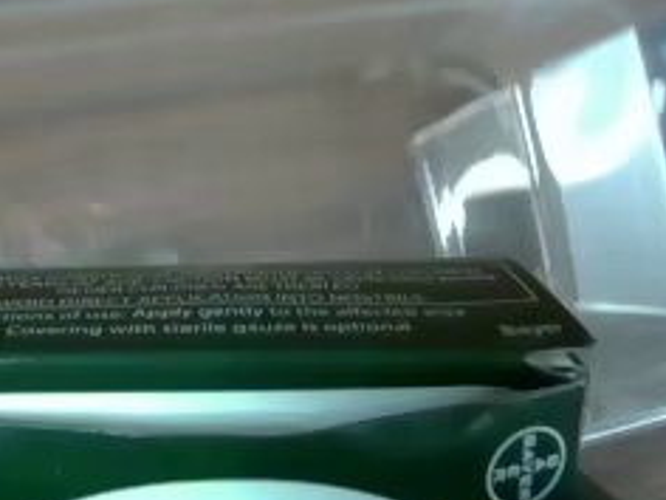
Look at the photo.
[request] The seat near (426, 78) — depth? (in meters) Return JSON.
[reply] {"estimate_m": null}
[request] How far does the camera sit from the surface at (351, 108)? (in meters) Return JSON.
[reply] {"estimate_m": 0.333}
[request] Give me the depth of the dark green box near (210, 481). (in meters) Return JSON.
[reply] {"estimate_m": 0.072}
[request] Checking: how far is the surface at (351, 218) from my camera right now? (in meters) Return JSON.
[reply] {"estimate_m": 0.330}
